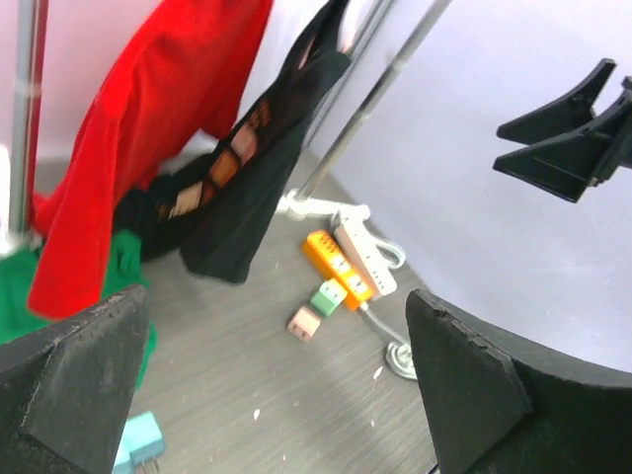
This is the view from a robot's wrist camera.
Operator: Tell me how far into the scene the spot at pixel 303,25 sits, measured from the camera. Report lengths in centimetres. A rough figure will do.
Robot: About 82 cm.
Operator: Tell me how far into the scene the spot at pixel 202,411 sits, measured from the camera. Report lengths in centimetres. A rough figure will do.
Robot: About 52 cm.
Operator: Tell me how far into the scene the spot at pixel 533,336 sits, measured from the camera. Report lengths in centimetres. A rough figure will do.
Robot: About 84 cm.
Operator: Tell me how far into the scene the spot at pixel 184,134 sits, measured from the camera. Report lengths in centimetres. A rough figure will do.
Robot: About 63 cm.
Operator: Tell me how far into the scene the spot at pixel 423,414 sits, measured from the camera. Report lengths in centimetres. A rough figure will do.
Robot: About 69 cm.
Operator: Tell me how far into the scene the spot at pixel 234,311 sits, measured from the camera. Report lengths in centimetres. A rough figure will do.
Robot: About 64 cm.
Operator: So is the spot at pixel 205,182 further from the camera than 36 cm, would you say?
Robot: Yes.
